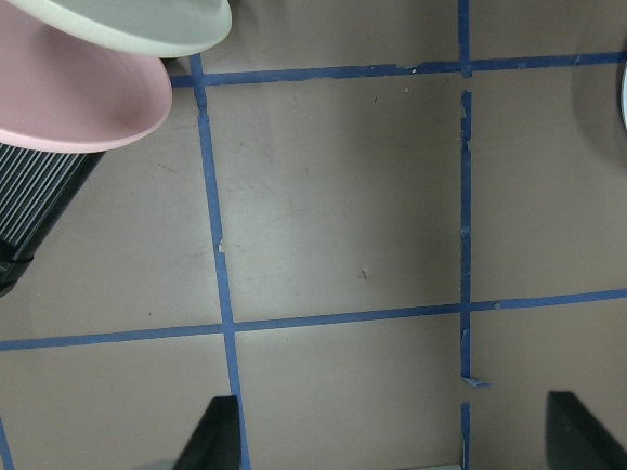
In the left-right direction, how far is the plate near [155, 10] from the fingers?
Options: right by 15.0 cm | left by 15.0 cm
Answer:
left by 15.0 cm
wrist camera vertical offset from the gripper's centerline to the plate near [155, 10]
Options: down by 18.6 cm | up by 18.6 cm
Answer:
up by 18.6 cm
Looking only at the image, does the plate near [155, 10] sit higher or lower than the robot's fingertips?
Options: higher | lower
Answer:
higher
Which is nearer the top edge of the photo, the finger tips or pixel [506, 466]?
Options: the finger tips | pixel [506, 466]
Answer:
the finger tips
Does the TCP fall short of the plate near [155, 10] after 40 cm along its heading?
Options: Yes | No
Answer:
No
